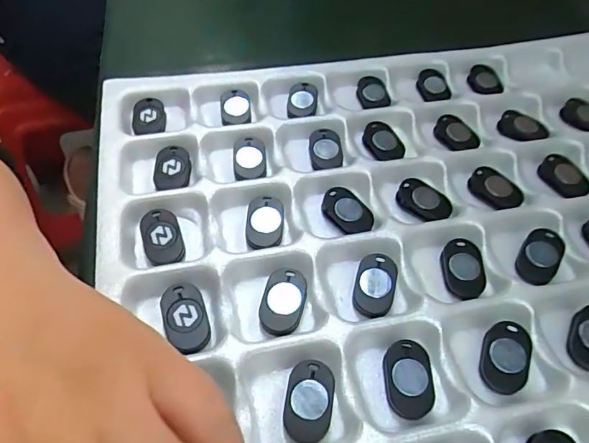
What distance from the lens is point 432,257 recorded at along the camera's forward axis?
230 mm

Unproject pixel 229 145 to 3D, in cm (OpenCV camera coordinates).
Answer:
(-3.7, -4.3, 26.8)

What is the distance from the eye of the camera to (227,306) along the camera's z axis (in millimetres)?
203

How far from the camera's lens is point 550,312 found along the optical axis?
206 mm

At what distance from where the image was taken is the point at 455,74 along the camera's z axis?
12.50 inches

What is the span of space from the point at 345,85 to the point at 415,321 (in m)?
0.171

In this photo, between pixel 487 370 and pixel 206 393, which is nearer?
pixel 206 393

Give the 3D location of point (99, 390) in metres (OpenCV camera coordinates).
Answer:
(-0.048, 0.042, 0.117)

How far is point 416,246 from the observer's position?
0.228 meters

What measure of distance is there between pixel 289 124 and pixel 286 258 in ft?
0.305

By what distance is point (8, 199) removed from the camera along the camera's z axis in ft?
0.575

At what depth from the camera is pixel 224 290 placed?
0.207 meters

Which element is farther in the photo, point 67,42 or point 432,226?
point 67,42

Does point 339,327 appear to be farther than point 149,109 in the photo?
No

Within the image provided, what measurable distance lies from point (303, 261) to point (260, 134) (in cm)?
8.8

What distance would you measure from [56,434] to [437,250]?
0.583ft

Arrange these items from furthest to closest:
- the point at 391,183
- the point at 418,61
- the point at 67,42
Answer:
the point at 67,42
the point at 418,61
the point at 391,183

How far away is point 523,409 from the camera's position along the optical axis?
0.569 feet

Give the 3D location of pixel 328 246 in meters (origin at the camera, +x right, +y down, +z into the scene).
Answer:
(0.016, 0.011, 0.219)

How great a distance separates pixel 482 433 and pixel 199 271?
0.415ft

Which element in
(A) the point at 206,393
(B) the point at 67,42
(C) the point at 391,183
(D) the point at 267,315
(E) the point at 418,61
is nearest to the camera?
(A) the point at 206,393

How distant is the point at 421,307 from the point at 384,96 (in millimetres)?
150

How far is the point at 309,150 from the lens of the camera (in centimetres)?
27.1
